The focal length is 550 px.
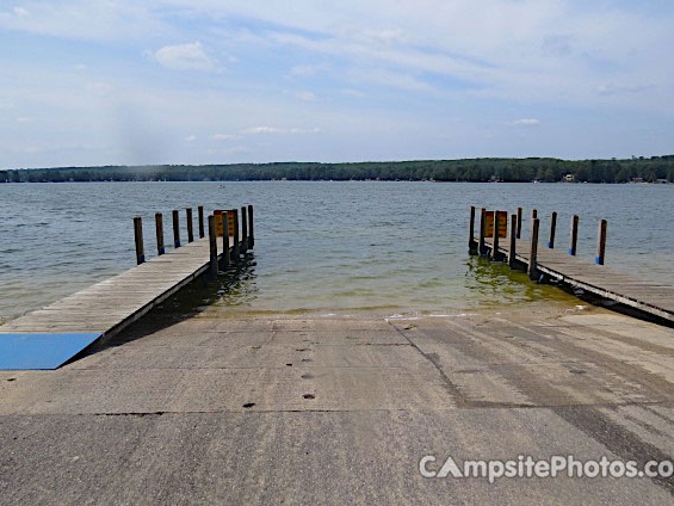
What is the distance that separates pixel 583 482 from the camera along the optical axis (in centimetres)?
392

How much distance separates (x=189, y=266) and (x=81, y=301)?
4940 mm

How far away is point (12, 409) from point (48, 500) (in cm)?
184

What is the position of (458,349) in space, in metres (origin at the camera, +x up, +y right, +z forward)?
(-1.35, 1.70, 7.63)

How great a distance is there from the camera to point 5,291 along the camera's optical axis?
15.6 meters

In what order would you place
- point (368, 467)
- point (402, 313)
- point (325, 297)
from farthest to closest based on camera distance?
1. point (325, 297)
2. point (402, 313)
3. point (368, 467)

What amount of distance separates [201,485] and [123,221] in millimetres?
40810

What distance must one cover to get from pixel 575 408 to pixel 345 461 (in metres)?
2.44

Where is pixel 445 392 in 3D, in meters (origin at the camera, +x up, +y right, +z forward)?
(-1.46, 1.14, 5.71)

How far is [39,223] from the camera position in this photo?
129 feet

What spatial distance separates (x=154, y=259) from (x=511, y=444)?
13.4 meters

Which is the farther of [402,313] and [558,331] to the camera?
[402,313]

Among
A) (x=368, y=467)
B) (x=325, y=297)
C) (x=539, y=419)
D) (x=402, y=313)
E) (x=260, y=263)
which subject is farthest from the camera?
(x=260, y=263)

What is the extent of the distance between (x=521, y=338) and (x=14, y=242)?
1070 inches

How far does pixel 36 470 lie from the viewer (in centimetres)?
406

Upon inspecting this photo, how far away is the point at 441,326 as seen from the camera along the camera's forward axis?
373 inches

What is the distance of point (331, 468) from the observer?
13.5 feet

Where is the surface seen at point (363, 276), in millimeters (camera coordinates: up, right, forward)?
(-763, 860, 17838)

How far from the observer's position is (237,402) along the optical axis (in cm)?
532

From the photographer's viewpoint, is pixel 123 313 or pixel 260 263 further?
pixel 260 263

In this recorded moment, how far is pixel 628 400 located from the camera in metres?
5.41

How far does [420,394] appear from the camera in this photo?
5626mm
